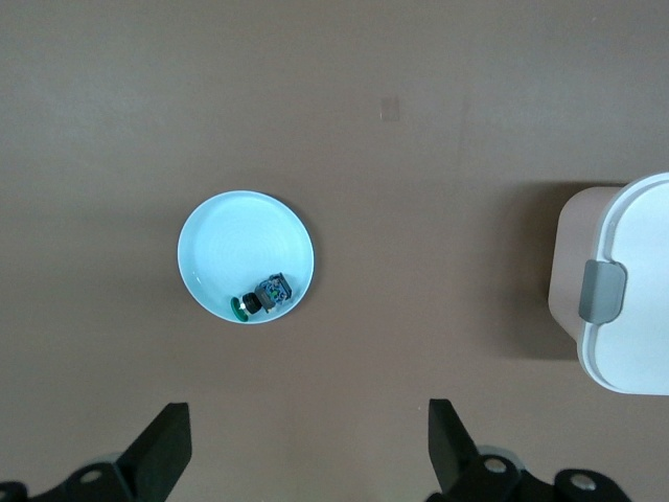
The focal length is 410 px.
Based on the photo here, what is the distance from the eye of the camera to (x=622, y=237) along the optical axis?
397mm

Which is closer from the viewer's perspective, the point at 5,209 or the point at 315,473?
the point at 5,209

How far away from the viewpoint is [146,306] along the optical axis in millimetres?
581

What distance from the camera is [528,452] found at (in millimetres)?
625

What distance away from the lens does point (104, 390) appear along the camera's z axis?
615 millimetres

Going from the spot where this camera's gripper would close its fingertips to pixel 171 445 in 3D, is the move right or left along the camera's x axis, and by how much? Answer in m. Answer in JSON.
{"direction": "left", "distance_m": 0.045}

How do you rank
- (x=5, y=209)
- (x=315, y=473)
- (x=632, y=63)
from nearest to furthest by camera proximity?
(x=632, y=63), (x=5, y=209), (x=315, y=473)

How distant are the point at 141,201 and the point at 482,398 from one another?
565 millimetres

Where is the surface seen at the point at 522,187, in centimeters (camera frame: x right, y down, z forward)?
(24.2, -8.9, 52.9)

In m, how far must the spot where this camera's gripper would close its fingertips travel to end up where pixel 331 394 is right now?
0.47

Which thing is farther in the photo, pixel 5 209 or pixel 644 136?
pixel 5 209

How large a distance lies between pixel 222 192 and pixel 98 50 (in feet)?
0.75

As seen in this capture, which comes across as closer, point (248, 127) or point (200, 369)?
point (248, 127)

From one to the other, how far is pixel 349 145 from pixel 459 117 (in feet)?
0.47

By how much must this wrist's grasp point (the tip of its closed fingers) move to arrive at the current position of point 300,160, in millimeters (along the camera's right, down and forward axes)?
(-38, -186, 363)

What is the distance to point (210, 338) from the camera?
1.937 feet

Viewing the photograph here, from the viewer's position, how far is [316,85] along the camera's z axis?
0.51 metres

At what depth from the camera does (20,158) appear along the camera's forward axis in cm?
53.4

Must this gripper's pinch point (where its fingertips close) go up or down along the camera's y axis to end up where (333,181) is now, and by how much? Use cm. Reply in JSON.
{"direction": "up", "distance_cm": 16.0}

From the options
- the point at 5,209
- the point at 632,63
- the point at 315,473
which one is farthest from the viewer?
the point at 315,473

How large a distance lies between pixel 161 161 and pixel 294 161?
176 millimetres

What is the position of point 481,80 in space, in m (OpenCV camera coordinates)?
(0.178, -0.218, 0.499)

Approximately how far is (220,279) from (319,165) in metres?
0.21

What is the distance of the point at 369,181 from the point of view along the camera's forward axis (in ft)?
1.75

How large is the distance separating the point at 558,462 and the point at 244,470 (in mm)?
497

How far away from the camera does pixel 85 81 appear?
1.671 ft

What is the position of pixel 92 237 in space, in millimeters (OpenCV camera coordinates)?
(-341, -25, 558)
